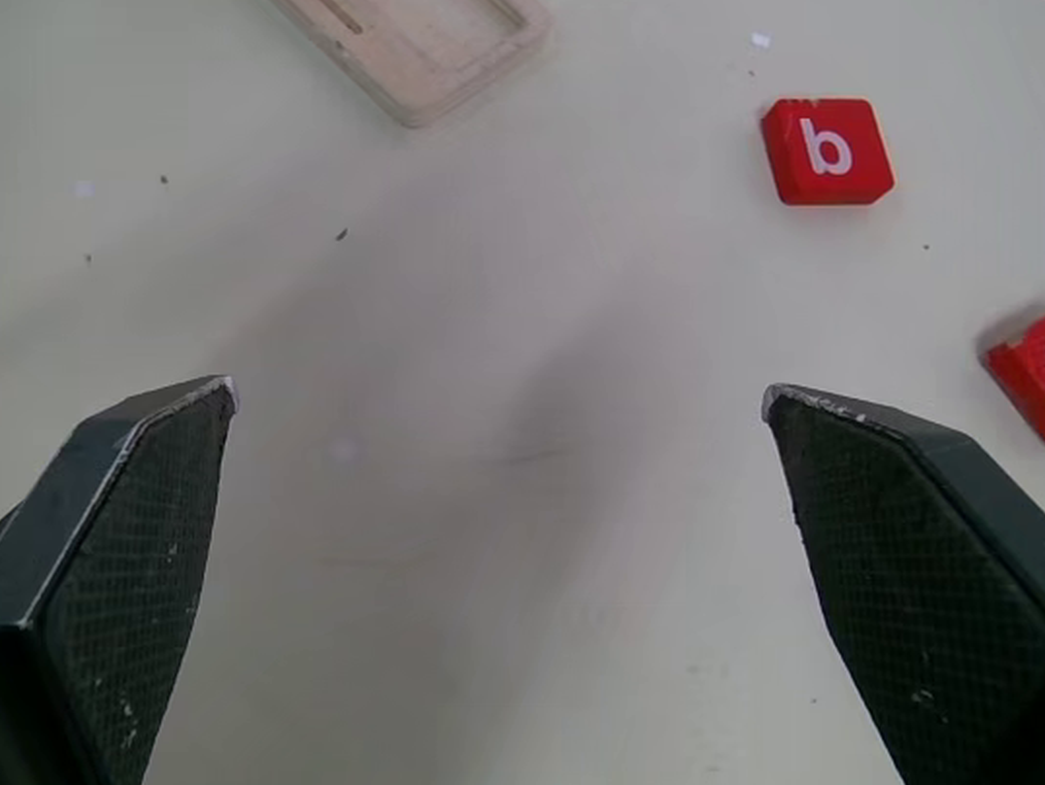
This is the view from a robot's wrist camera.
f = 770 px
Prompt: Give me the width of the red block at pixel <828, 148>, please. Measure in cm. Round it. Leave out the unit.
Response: 3

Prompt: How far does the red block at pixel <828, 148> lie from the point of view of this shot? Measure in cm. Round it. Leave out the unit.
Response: 21

